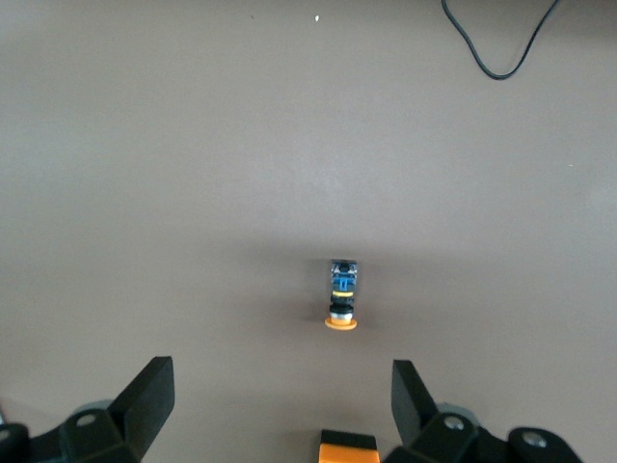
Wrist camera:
depth to the point at (369, 192) (centimetres): 45.9
distance from camera to the point at (107, 212) (centimetres): 48.7
depth reading for the point at (398, 151) (centimetres): 45.3
depth of the point at (14, 118) (centimetres): 48.8
range to the point at (84, 185) (centimetres): 48.7
the point at (453, 212) observed depth (centimetres): 45.3
measured distance the point at (400, 285) to the point at (453, 212) (centimetres): 11.0
